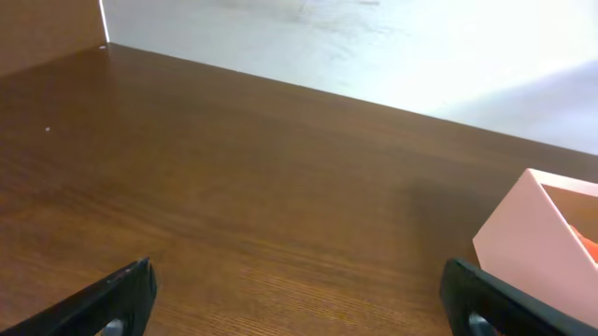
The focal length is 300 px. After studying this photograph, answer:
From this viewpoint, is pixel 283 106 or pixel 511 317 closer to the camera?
pixel 511 317

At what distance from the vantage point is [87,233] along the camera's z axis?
0.894 feet

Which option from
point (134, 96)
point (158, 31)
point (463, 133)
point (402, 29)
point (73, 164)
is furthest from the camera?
point (158, 31)

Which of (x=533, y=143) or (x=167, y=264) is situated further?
(x=533, y=143)

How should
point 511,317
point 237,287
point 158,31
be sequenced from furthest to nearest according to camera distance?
point 158,31
point 237,287
point 511,317

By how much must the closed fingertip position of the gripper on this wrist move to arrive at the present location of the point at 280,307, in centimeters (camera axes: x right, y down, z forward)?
(-1.5, 7.9, 15.0)

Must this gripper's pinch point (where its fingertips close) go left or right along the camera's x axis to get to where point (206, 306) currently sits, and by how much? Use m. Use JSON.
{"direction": "left", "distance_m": 0.072}

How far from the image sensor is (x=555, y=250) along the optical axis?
0.220 metres

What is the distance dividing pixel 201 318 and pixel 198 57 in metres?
0.556

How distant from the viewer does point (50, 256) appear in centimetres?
25.0

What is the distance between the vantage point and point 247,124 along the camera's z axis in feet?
1.529

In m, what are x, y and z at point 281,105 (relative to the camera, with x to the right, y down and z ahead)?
(-0.033, -0.111, 0.537)

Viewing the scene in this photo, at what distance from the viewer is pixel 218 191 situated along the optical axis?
34.0cm

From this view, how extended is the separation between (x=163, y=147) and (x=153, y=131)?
0.149 ft

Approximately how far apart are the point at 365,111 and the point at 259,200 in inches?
12.59

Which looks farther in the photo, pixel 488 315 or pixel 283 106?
pixel 283 106

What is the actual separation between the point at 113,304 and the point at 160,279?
0.196 meters

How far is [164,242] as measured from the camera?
277mm

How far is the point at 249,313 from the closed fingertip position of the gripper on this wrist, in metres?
0.168

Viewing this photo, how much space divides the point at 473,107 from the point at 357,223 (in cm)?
39.5

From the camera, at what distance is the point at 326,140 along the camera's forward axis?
465 millimetres

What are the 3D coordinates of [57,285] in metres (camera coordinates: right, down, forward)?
(-0.188, 0.090, 0.232)

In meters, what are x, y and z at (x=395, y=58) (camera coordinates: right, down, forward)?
(0.174, -0.202, 0.552)

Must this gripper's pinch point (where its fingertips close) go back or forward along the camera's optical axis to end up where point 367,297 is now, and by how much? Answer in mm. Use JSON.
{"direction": "forward", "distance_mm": 168}

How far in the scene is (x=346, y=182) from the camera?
1.276 ft

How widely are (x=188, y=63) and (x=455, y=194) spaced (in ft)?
1.839

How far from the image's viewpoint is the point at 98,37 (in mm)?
633
